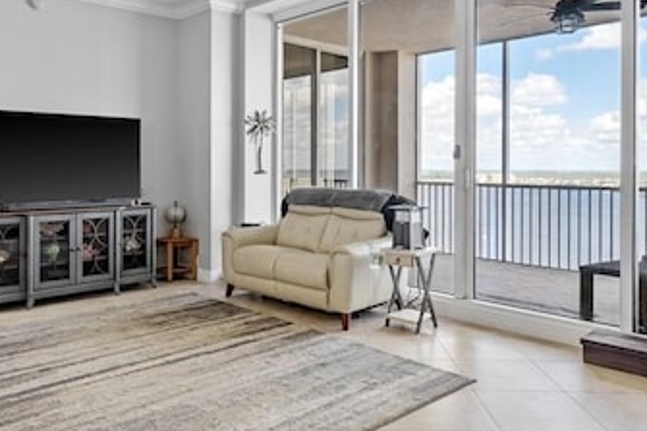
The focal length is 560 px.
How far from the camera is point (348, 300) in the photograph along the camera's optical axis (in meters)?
3.97

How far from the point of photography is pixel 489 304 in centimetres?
423

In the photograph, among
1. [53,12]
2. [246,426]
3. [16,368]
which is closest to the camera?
[246,426]

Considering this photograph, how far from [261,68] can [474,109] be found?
8.10 ft

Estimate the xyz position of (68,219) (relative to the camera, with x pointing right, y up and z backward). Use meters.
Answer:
(-2.16, -0.02, -4.64)

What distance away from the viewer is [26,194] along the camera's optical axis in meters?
4.54

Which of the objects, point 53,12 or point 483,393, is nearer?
point 483,393

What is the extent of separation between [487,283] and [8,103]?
4.29 m

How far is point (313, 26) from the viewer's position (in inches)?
221

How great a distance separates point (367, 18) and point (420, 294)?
2504mm

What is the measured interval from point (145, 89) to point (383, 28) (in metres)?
2.50

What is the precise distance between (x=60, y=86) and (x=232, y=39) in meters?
1.75

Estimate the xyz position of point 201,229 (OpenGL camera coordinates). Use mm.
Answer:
(-1251, -125, -5698)

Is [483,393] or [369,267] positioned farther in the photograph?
[369,267]

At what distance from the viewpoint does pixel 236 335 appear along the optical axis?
3.81m

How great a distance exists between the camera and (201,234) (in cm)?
570

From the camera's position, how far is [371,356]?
11.4 ft

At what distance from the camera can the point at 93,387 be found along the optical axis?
2.89 metres

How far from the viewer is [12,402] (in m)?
2.69

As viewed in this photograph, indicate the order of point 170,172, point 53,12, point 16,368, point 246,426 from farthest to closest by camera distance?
point 170,172 > point 53,12 > point 16,368 > point 246,426

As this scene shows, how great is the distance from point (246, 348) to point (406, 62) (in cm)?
292

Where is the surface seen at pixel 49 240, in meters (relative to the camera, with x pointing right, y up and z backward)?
(-2.27, -0.20, -4.56)

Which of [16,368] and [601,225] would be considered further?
[601,225]
